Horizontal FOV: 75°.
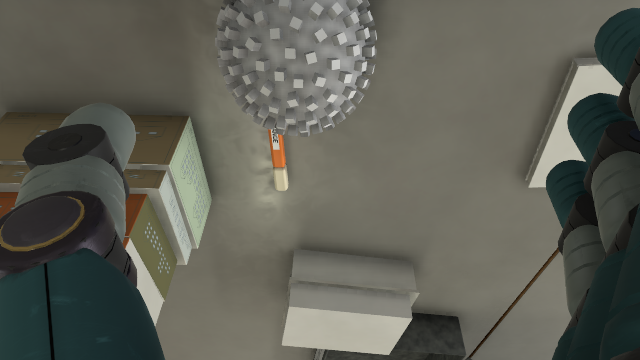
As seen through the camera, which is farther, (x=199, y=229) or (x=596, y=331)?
(x=199, y=229)

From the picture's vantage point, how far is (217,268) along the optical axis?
26.02 inches

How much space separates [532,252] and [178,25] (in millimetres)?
551

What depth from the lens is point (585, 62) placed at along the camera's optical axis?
0.382 meters

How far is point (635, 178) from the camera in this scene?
0.453ft

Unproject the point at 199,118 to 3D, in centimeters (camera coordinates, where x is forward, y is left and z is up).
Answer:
(45.1, 13.0, 6.7)

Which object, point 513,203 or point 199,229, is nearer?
point 199,229

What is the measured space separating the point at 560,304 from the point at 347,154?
502 mm

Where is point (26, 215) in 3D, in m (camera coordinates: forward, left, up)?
(0.125, 0.088, -0.011)

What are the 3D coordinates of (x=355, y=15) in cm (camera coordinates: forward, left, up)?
(30.3, -2.6, 12.0)

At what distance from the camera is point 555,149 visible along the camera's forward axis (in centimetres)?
44.9

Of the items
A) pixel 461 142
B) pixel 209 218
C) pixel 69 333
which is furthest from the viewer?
pixel 209 218

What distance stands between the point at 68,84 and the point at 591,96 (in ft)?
1.481

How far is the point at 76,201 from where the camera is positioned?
0.132 metres

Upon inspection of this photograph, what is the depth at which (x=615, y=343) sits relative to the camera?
0.065 m

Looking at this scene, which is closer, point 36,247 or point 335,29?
point 36,247

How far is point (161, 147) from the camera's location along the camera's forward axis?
41.2 centimetres

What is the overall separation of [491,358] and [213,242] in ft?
2.116

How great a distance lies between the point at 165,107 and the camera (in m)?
0.442

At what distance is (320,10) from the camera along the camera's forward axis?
29.2 centimetres

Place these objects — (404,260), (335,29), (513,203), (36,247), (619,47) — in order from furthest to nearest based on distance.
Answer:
(404,260), (513,203), (335,29), (619,47), (36,247)

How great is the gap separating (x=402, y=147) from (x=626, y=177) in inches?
13.11

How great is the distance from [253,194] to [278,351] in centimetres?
48.8
